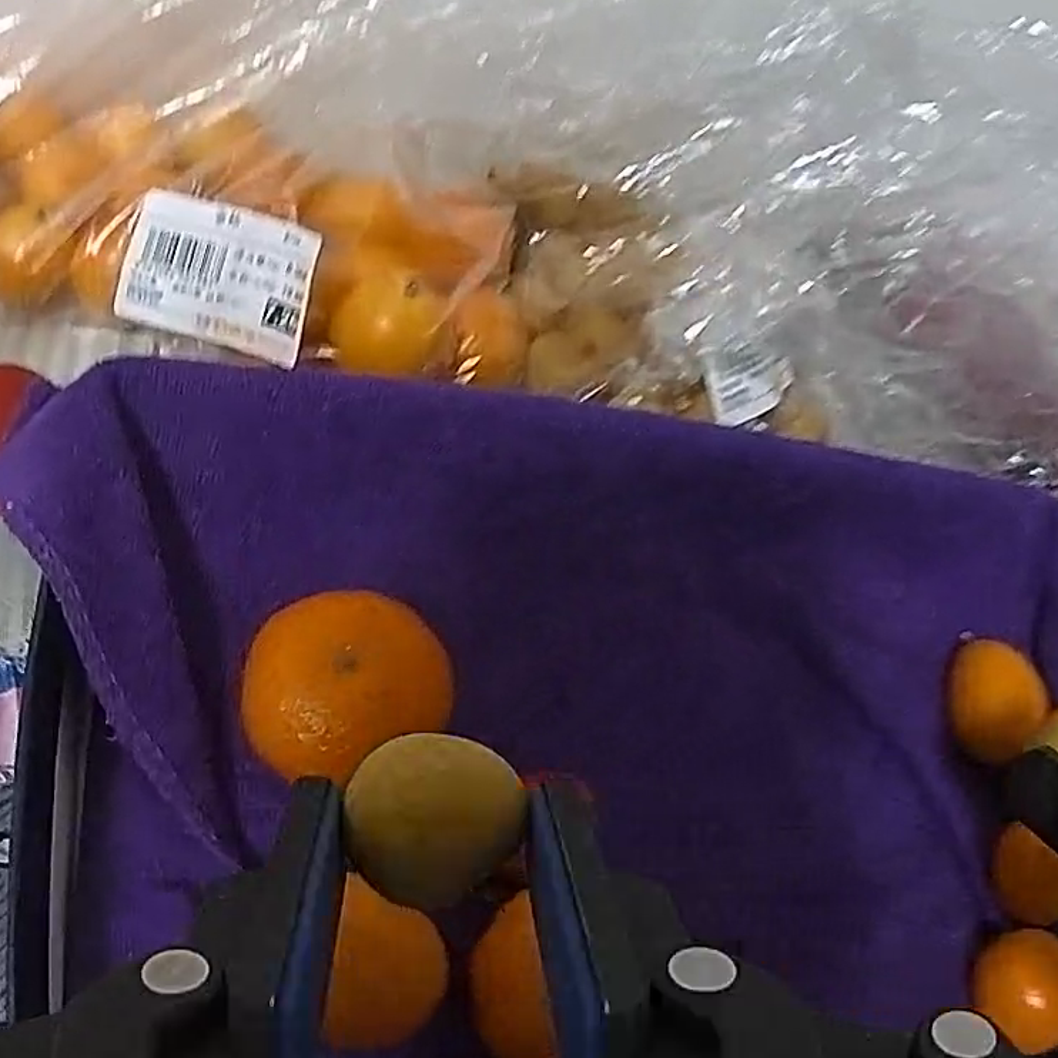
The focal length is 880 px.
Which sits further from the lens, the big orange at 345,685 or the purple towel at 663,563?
When the purple towel at 663,563 and the big orange at 345,685 are compared by camera distance, the farther is the purple towel.
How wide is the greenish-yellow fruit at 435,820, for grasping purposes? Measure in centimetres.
The greenish-yellow fruit at 435,820 has a width of 2.4 centimetres.
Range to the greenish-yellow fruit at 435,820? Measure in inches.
In this image, the depth of the greenish-yellow fruit at 435,820 is roughly 4.3 inches.
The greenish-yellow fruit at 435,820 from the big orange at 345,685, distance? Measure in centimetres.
A string stretched from the greenish-yellow fruit at 435,820 to the big orange at 345,685 would measure 5.4 centimetres.
